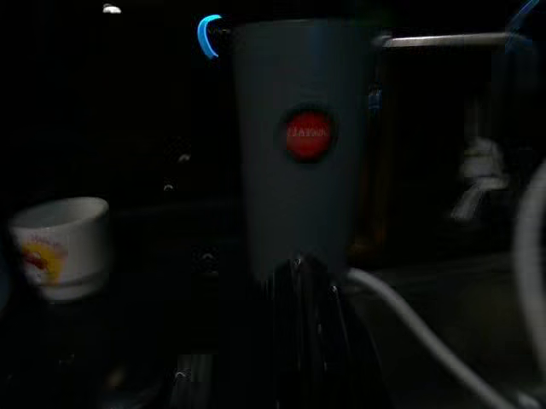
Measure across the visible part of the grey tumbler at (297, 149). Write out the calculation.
Actual size ≈ 10.8 cm
Edge pixels: (242, 152), (362, 146)
Size in the image = √((362 − 242)² + (152 − 146)²) = 120 px
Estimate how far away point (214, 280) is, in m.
0.372
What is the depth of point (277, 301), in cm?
8.6
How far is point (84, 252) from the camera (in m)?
0.324
